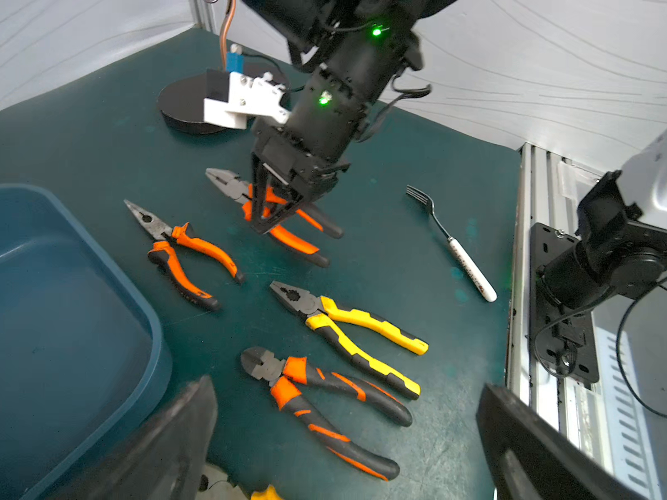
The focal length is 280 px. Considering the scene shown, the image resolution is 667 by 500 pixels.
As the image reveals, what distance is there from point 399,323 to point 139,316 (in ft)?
0.834

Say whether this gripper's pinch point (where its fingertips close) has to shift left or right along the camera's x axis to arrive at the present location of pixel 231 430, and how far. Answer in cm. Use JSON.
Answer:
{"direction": "left", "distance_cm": 8.9}

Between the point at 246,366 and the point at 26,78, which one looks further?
the point at 26,78

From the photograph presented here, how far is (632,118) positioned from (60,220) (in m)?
0.793

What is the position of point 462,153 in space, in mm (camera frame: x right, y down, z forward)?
(230, -162, 483)

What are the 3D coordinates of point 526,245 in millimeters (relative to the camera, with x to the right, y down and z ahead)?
(276, -6, 384)

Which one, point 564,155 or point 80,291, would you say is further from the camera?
point 564,155

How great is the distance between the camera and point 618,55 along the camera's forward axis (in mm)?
397

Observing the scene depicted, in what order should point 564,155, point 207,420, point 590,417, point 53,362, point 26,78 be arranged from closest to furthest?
point 207,420, point 53,362, point 590,417, point 26,78, point 564,155

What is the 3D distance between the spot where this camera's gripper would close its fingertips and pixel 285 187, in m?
0.178

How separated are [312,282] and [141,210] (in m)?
0.209

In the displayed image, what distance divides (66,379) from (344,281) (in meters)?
0.254

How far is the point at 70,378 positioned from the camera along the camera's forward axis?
0.805 feet

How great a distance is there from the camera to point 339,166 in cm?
24.3

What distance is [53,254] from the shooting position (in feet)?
0.978

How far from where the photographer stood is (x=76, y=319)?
0.884ft

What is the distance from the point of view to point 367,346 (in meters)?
0.290

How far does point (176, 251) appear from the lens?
0.321 meters

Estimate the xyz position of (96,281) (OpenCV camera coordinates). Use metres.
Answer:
(-0.231, 0.029, 0.289)

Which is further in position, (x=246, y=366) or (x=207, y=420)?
(x=246, y=366)

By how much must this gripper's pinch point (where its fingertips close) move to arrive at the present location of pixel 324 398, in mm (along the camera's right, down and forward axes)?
(-13, 80, 165)

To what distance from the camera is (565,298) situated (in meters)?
0.313

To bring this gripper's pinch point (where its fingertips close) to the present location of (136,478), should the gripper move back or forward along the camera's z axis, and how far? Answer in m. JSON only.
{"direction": "back", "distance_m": 0.030}

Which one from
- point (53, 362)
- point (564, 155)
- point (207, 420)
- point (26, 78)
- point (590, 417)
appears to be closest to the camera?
point (207, 420)

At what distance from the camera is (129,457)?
0.219 feet

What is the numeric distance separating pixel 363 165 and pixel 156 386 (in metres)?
0.357

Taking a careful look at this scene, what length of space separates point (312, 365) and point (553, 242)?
14.58 inches
